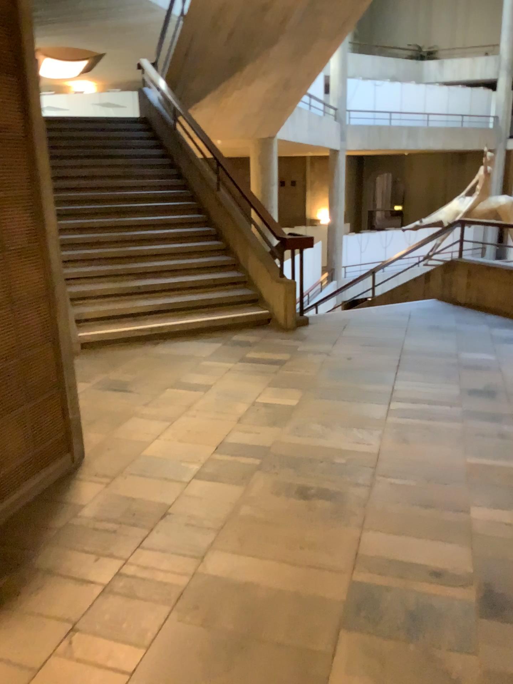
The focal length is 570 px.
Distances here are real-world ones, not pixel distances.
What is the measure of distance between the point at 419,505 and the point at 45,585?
5.42ft

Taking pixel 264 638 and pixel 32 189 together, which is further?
pixel 32 189

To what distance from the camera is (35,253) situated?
2752 mm

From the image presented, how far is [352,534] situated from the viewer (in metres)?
2.45

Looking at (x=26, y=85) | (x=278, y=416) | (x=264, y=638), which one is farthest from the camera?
(x=278, y=416)

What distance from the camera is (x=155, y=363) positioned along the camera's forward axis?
4.78 m

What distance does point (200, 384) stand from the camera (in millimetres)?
4270

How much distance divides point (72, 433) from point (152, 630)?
1379 mm

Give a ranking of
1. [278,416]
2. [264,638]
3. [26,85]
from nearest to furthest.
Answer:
[264,638]
[26,85]
[278,416]

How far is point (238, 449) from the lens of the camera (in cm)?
326

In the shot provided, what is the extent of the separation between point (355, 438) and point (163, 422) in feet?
4.02

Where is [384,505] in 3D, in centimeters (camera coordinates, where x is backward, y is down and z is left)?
(-266, 80, -61)

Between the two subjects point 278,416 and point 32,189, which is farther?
point 278,416

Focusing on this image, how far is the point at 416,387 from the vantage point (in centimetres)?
404

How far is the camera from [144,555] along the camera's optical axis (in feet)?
7.73

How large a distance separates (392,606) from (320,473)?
0.98m

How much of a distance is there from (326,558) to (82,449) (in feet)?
5.29

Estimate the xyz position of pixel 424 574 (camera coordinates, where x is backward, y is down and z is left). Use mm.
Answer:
(-2189, 929, -656)

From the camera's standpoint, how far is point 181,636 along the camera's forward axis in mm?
1940

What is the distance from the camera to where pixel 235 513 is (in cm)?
264

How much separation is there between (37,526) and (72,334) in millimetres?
1022

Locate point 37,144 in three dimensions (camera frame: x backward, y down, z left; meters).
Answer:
(-2.65, -0.89, 1.02)
